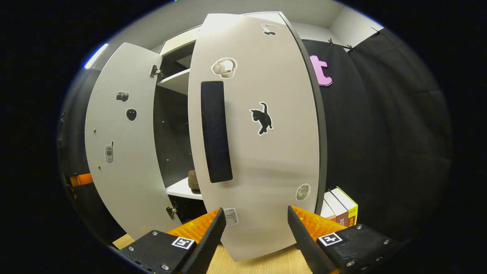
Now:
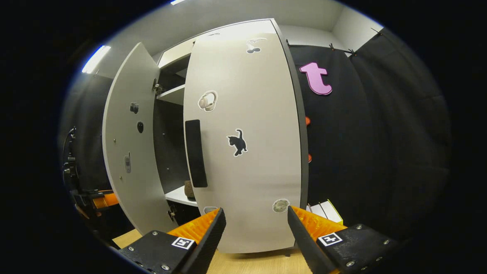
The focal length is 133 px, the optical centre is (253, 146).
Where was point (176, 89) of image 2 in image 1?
[179, 74]
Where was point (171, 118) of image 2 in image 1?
[172, 105]
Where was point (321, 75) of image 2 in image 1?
[322, 67]
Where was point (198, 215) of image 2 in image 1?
[202, 210]
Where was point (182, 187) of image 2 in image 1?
[185, 179]
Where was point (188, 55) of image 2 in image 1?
[193, 41]
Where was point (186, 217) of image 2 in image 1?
[189, 212]
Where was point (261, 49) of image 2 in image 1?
[276, 34]
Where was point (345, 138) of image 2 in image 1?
[347, 128]
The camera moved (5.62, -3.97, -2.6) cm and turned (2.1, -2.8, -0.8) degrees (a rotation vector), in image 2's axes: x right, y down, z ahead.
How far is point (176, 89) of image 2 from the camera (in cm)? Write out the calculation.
In image 1: (179, 74)
Lens distortion: too large to triangulate
Estimated depth ≈ 42.6 cm
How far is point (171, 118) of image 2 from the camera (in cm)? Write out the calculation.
In image 1: (172, 105)
Lens distortion: too large to triangulate
Estimated depth ≈ 54.9 cm
